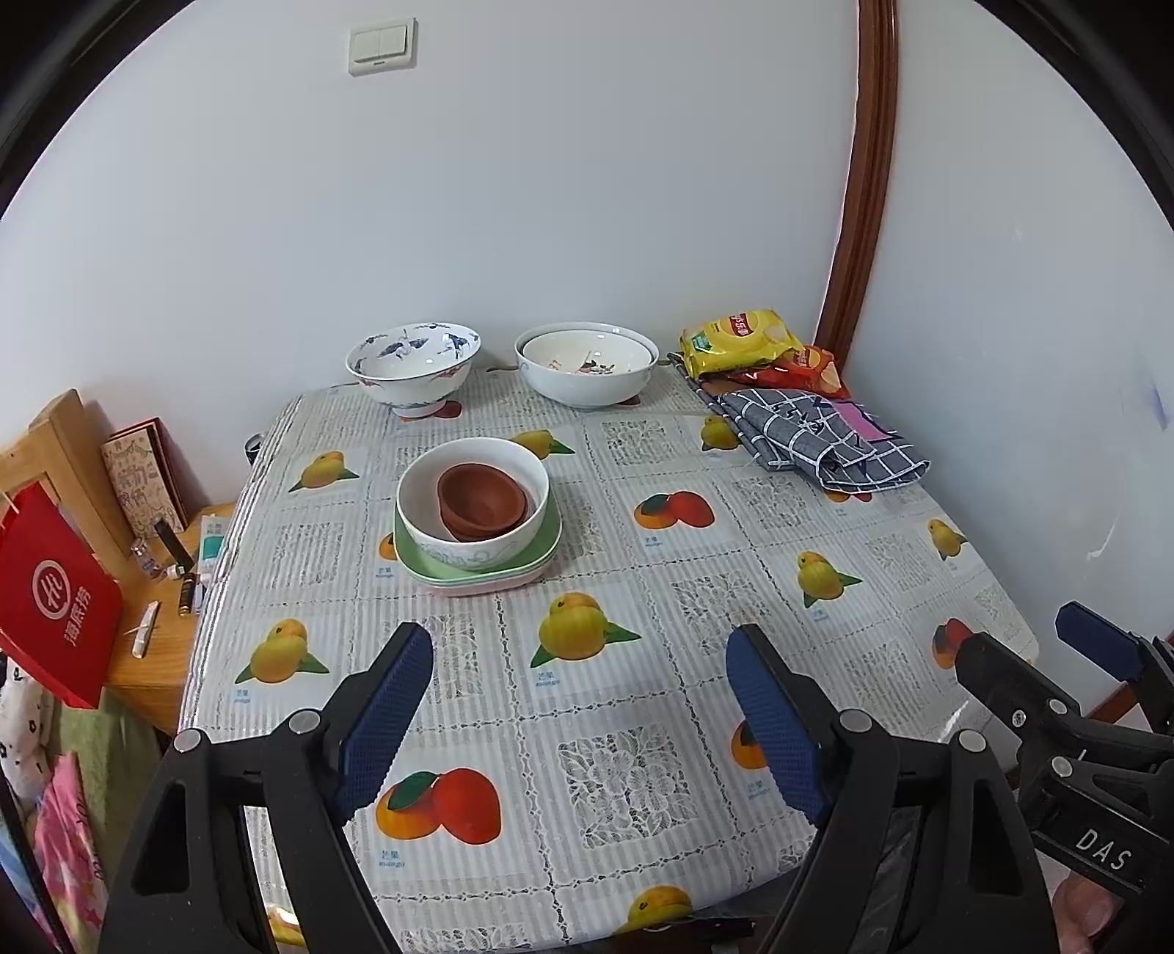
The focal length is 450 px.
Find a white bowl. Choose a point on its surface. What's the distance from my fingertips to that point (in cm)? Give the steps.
Where the fingertips would meet: pixel (578, 628), depth ≈ 13.1 cm
White bowl: pixel (417, 501), depth ≈ 35.0 cm
Forward = object depth - fingertip depth = 35.0 - 13.1 = 21.9 cm
Right of the fingertips ≈ -13.1 cm
Down from the fingertips ≈ -4.2 cm
Total distance = √(forward² + right² + down²) = √(21.9² + (-13.1)² + (-4.2)²) = 25.9 cm
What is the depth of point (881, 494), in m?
0.495
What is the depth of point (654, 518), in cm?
44.0
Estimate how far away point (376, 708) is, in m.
0.080
